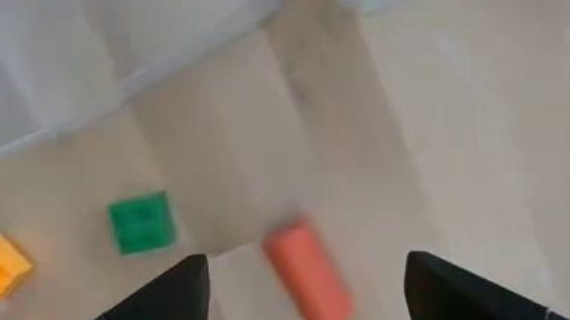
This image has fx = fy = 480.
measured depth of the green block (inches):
11
